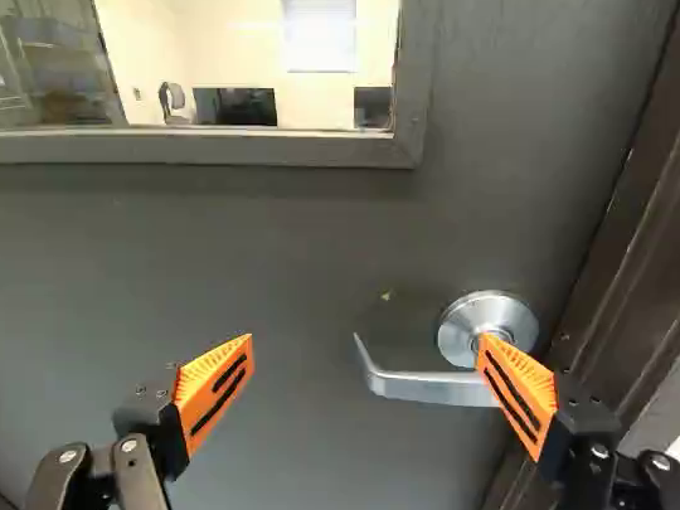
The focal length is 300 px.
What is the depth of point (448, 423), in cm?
33.0
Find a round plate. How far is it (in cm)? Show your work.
Location: (480, 312)
Edges: (437, 340), (532, 313)
Size in the image = √((532 - 437)² + (340 - 313)²) = 99 px
Real size ≈ 8.2 cm
Depth = focal length · real size / size in the image = 300 · 8.2 / 99 = 24.8 cm
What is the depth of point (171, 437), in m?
0.114
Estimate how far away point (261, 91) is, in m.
0.199
